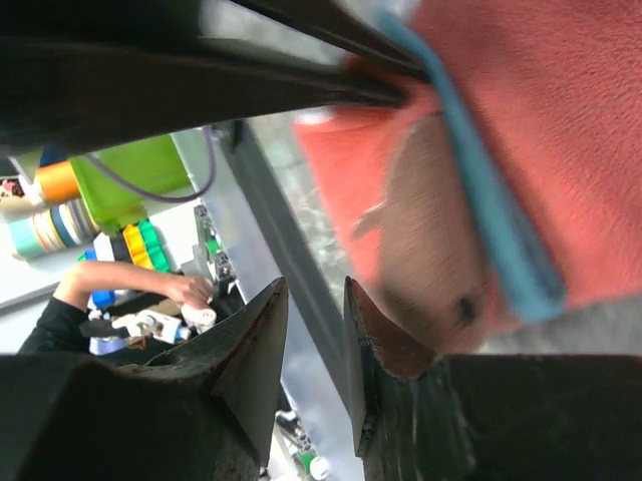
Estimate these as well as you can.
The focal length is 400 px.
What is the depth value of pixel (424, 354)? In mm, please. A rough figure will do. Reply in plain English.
It's 78 mm away.
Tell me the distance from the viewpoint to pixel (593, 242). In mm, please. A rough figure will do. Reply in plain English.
115 mm from the camera.
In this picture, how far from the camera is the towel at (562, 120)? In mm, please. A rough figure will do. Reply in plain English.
Somewhere near 111 mm.
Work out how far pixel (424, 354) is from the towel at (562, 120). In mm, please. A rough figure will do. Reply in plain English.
About 81 mm apart.
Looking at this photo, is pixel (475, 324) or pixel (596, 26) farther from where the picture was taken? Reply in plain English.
Looks like pixel (475, 324).
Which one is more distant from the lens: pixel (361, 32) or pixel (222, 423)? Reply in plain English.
Pixel (361, 32).
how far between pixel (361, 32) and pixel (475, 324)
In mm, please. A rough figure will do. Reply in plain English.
97 mm or so.
